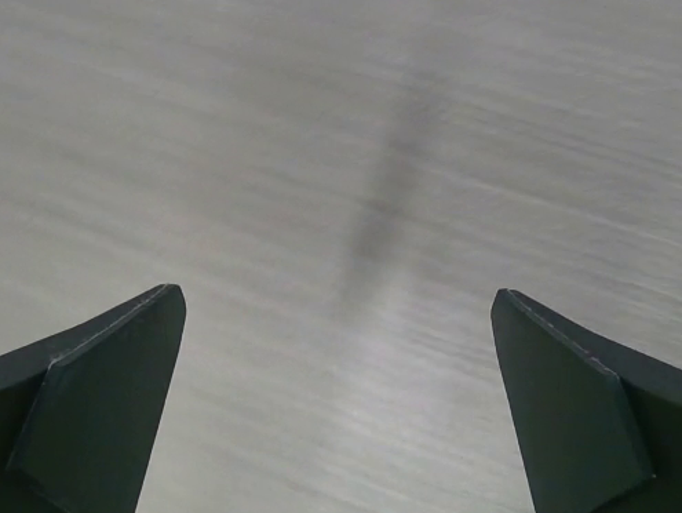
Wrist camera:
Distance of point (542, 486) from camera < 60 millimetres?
nope

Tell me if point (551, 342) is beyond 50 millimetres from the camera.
yep

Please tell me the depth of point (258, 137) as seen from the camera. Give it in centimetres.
34.9 centimetres

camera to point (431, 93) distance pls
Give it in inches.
13.0 inches

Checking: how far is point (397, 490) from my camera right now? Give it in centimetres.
34.0 centimetres

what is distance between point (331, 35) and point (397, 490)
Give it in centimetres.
28.9 centimetres

